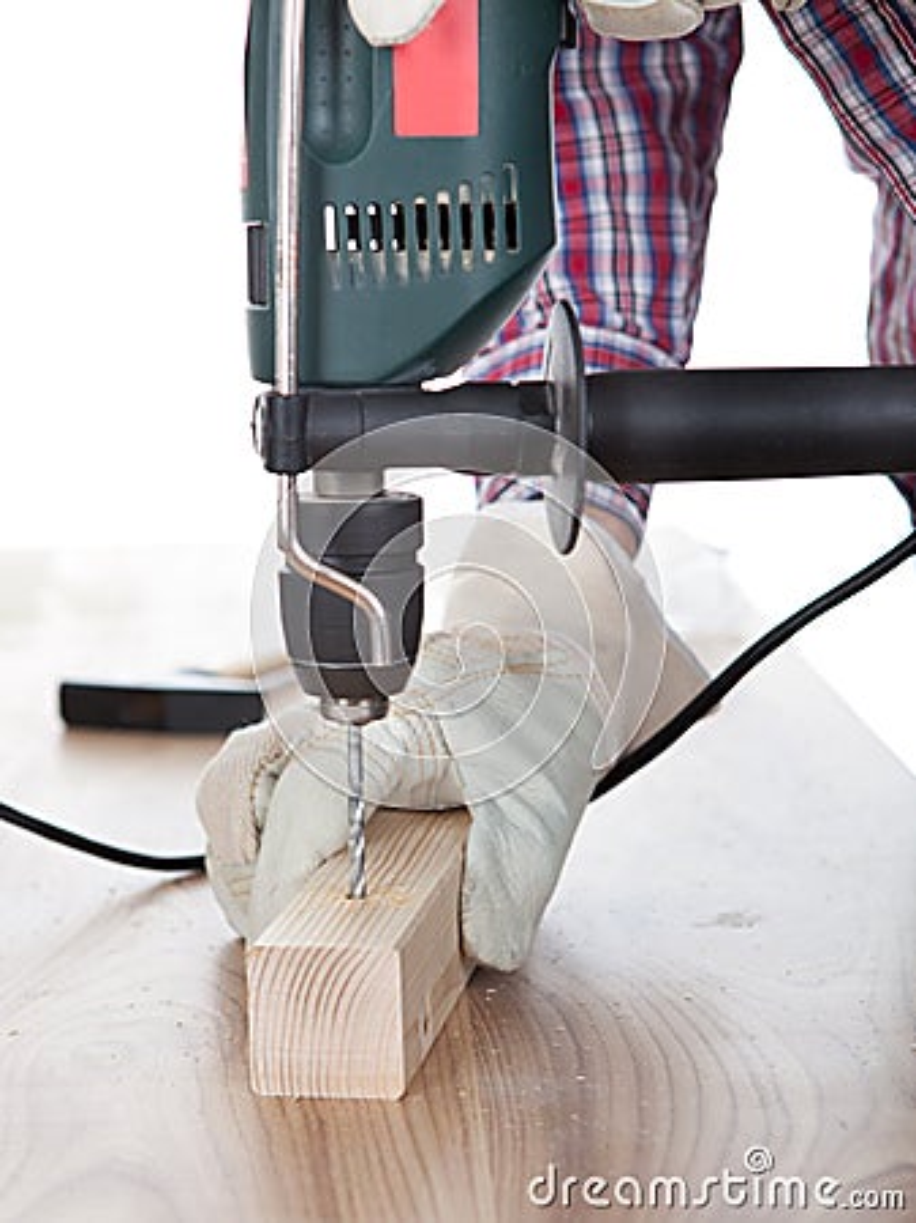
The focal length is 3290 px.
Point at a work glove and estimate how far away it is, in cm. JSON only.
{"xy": [466, 732], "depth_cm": 101.6}
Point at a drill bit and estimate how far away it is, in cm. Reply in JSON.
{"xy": [357, 816], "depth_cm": 100.2}
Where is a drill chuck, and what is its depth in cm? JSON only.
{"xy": [335, 618], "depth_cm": 92.3}
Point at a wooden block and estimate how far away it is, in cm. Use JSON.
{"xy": [362, 966], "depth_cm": 95.4}
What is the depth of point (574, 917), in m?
1.125
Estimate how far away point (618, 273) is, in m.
1.366
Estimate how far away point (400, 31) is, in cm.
90.2
